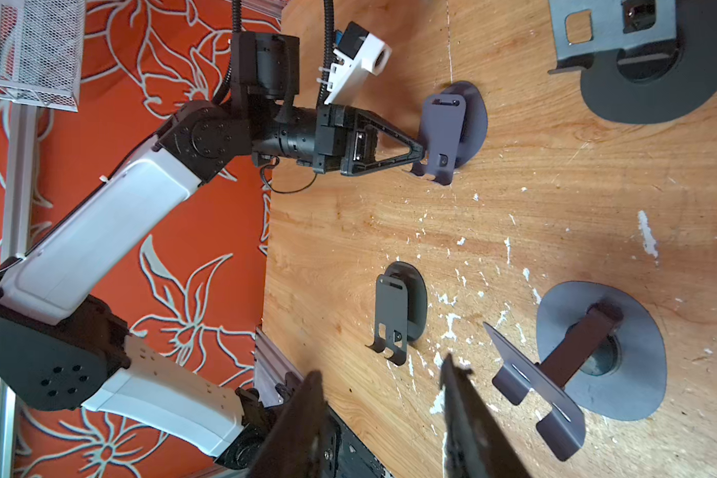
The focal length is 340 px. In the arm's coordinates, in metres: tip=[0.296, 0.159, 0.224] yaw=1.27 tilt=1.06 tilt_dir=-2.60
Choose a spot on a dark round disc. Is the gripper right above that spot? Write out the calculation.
Dark round disc: pixel (655, 100)
Where the gripper would land: (651, 312)
Error right in the image ≈ 0.015 m
Error up in the image ≈ 0.126 m
Image right, in the arm's axes = (cos(yaw), sin(yaw)) = (cos(1.27), sin(1.27)) = (0.296, 0.955)
Image up, in the arm's axes = (-sin(yaw), cos(yaw)) = (-0.955, 0.296)
Move = error right · image right + error up · image up = 0.015 · (0.296, 0.955) + 0.126 · (-0.955, 0.296) = (-0.116, 0.052) m
New position = tip + move = (0.296, 0.159) + (-0.116, 0.052) = (0.180, 0.211) m
Length of the move = √((-0.116)² + 0.052²) = 0.127 m
Lined up (within 0.02 m)? 0.127 ≥ 0.02, so no
